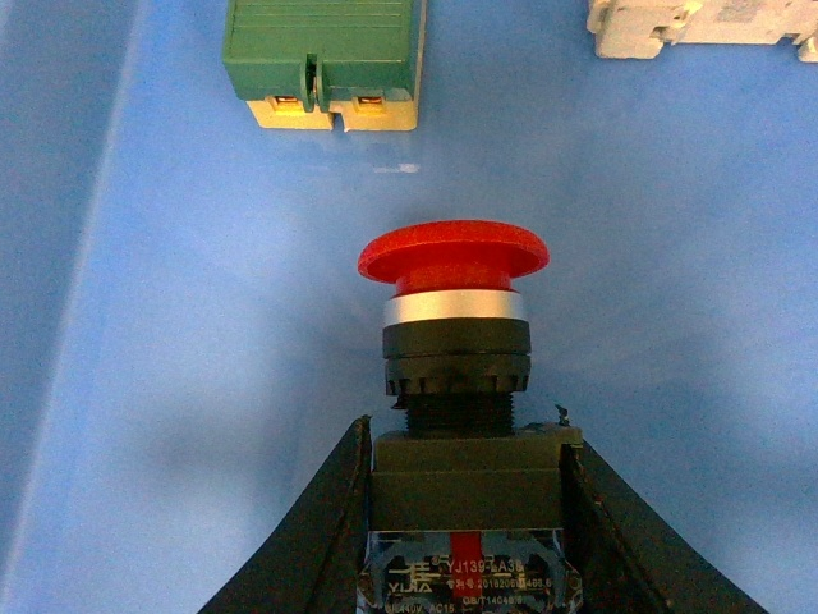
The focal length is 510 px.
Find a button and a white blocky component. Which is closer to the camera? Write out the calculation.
Button: pixel (454, 260), depth ≈ 9.0 cm
White blocky component: pixel (697, 26), depth ≈ 12.2 cm
Compare the depths: 9.0 < 12.2
Answer: button
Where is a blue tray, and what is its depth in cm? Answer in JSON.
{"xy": [129, 320], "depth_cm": 12.7}
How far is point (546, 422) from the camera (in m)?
0.11
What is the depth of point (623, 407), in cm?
11.4
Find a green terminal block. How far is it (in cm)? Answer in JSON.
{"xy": [322, 64], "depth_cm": 10.6}
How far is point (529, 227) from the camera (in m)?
0.12
